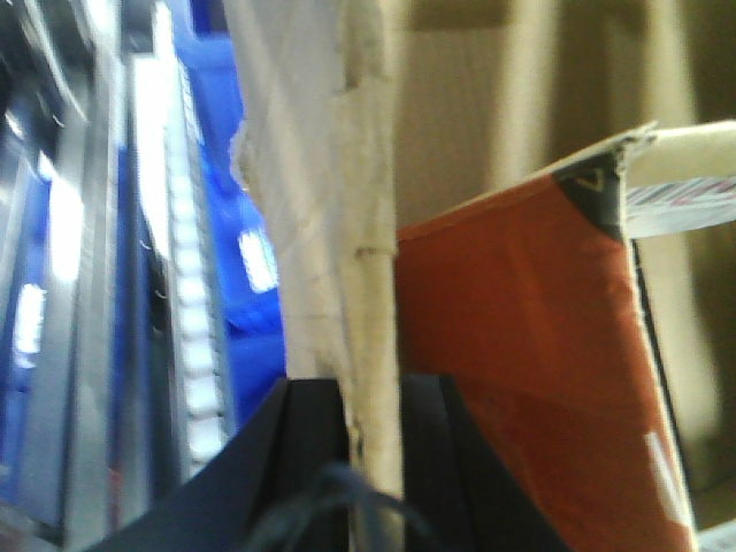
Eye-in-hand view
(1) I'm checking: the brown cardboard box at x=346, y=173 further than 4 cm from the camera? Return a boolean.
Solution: True
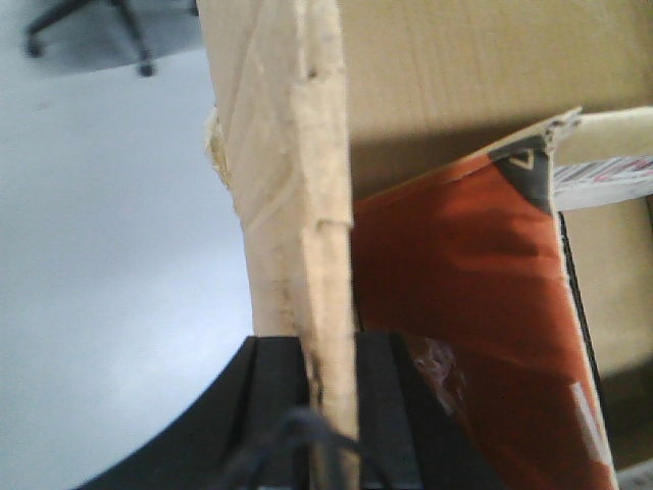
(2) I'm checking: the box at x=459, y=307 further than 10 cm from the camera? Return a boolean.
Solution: True
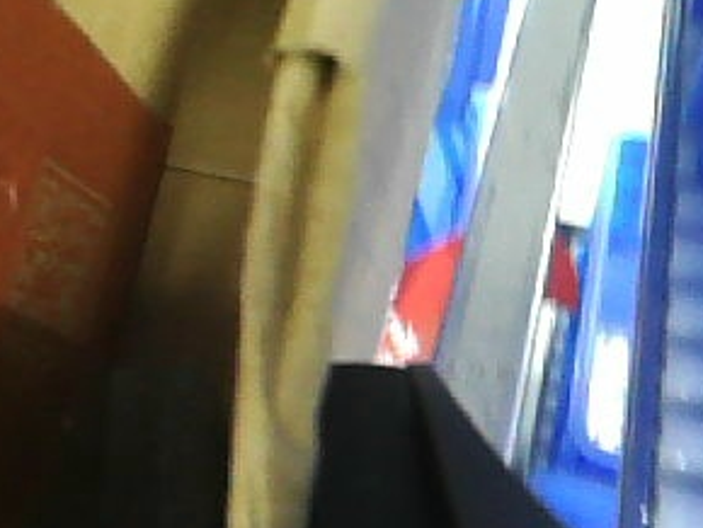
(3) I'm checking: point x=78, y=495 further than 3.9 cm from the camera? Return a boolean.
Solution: True
